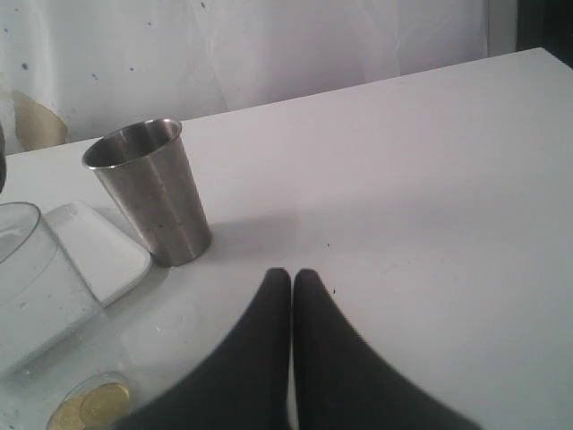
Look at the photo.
How far off is the measuring cup @ (37, 287) from the hand's fingertips (cm)? Tell me briefly. About 17.8 centimetres.
How distant is the steel tumbler @ (151, 193) from the gripper fingertips (cm)? Answer in a sentence. I'd put it at 31.0 centimetres.
